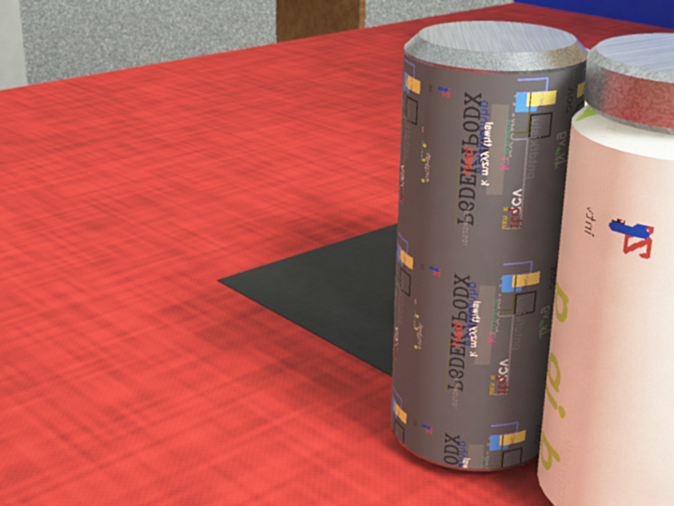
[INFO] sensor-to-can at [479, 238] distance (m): 0.308
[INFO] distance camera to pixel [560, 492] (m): 0.315
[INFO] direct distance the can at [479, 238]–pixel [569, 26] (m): 0.777
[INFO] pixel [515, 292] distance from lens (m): 0.315
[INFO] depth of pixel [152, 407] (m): 0.380
